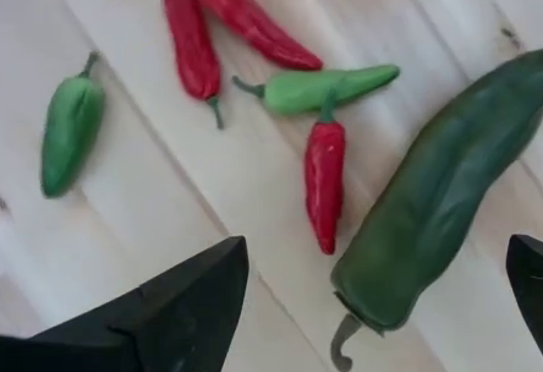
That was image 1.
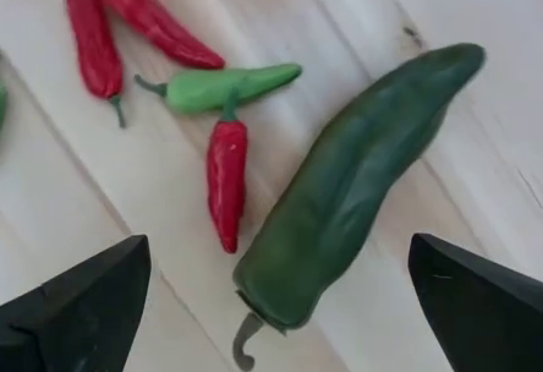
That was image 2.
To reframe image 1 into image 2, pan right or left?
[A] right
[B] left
A
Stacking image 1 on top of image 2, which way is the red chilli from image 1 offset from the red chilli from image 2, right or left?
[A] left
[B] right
B
